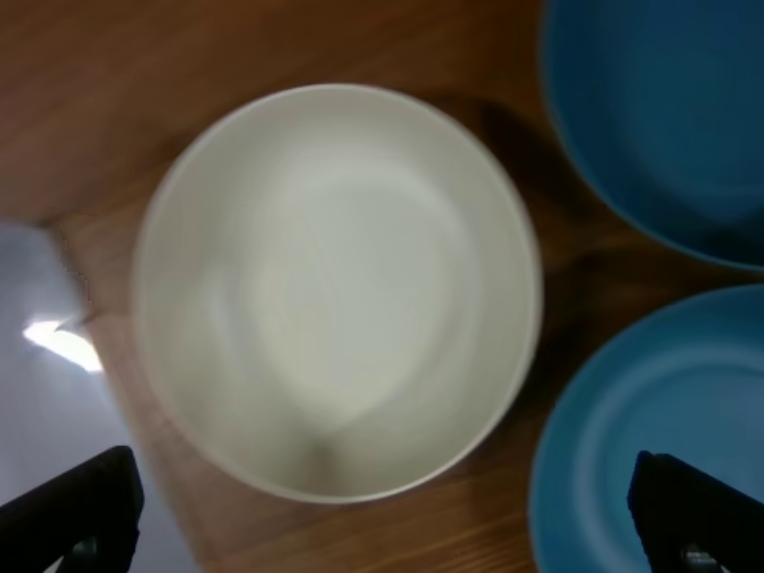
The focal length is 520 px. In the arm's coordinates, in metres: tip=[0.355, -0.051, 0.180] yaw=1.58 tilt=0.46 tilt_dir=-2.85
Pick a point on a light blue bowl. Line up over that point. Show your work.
Light blue bowl: pixel (729, 104)
Going straight down, the gripper lands at: (446, 352)
Gap right in the picture ≈ 0.144 m
Gap up in the picture ≈ 0.132 m
Picture right, in the arm's axes = (cos(yaw), sin(yaw)) = (cos(1.58), sin(1.58)) = (-0.009, 1.000)
Picture up, in the arm's axes = (-sin(yaw), cos(yaw)) = (-1.000, -0.009)
Move = gap right × picture right + gap up × picture up = 0.144 × (-0.009, 1.000) + 0.132 × (-1.000, -0.009) = (-0.133, 0.143) m
New position = tip + move = (0.355, -0.051) + (-0.133, 0.143) = (0.222, 0.092) m
Length of the move = √((-0.133)² + 0.143²) = 0.195 m
Lined up before the move (within 0.02 m)? 0.195 ≥ 0.02, so no
